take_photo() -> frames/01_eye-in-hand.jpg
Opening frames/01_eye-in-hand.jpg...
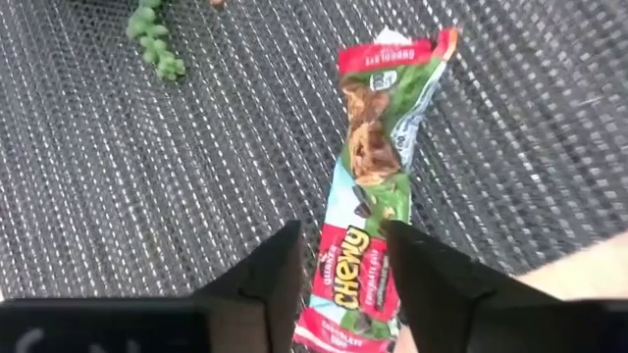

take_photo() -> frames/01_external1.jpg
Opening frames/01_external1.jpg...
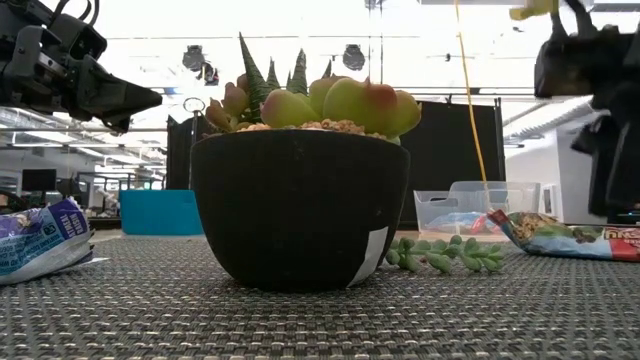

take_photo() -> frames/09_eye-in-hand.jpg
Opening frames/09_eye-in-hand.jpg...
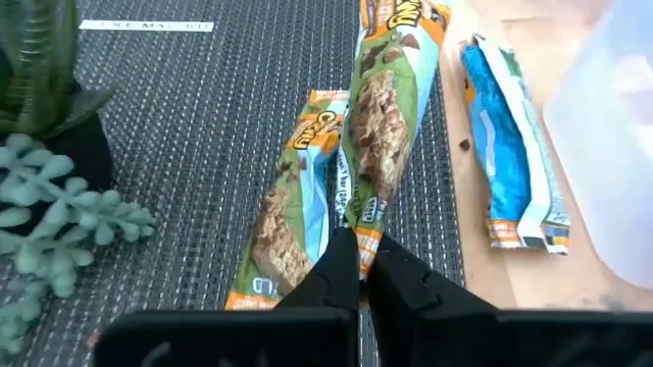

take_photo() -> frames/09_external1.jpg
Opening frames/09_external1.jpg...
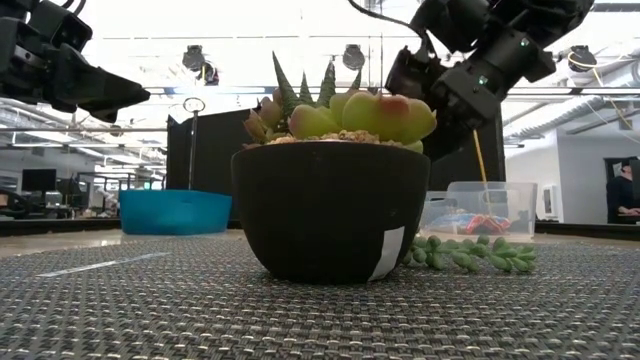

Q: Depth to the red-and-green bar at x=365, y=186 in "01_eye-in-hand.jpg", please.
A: 118 millimeters
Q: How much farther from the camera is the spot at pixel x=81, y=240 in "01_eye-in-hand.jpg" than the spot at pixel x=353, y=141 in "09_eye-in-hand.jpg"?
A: 54 millimeters
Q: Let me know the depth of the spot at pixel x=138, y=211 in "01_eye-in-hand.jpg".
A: 161 millimeters
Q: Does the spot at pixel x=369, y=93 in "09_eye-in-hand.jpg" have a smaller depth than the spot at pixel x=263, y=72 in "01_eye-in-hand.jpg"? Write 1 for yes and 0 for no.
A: 1
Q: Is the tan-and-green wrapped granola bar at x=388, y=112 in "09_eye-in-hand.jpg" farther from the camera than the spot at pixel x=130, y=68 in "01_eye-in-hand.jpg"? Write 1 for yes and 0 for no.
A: 0
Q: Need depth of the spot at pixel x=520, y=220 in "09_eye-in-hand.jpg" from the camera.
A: 159 millimeters
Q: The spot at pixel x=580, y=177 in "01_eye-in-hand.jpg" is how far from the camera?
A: 125 millimeters
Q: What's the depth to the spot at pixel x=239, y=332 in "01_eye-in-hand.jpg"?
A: 45 millimeters
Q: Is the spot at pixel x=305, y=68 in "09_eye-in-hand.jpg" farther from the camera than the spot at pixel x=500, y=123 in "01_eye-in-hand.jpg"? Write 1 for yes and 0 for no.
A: 1
